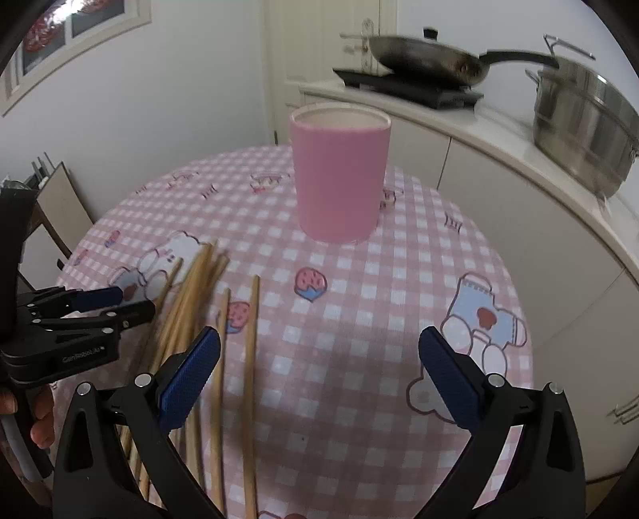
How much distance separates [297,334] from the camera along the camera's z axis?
0.470 ft

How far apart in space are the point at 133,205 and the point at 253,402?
0.951 ft

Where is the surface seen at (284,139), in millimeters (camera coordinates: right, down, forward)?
(-195, -691, 1284)

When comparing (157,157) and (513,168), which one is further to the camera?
(157,157)

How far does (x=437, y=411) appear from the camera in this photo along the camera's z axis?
106 mm

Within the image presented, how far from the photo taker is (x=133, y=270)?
0.182 m

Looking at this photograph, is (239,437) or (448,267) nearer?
(239,437)

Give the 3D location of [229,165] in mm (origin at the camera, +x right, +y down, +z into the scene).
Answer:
(-115, -121, 286)

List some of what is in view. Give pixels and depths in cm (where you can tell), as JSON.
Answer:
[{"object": "white counter", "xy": [500, 156], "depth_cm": 22.9}, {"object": "dark frying pan", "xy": [427, 60]}, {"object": "chair", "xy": [60, 207]}, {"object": "tall pink cup", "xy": [339, 179], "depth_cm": 14.7}, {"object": "pink checked tablecloth", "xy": [399, 259], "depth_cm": 17.9}, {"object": "steel pot", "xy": [583, 120]}]

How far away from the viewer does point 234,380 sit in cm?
12.5

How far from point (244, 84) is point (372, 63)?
766mm

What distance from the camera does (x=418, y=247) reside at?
0.612ft

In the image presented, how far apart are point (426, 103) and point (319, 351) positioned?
1.285ft

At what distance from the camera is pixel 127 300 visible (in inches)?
6.31

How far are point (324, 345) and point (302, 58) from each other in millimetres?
1162

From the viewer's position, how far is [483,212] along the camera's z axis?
0.960ft

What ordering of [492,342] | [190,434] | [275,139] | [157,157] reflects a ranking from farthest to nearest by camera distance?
1. [275,139]
2. [157,157]
3. [492,342]
4. [190,434]

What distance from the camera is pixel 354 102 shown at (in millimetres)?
361
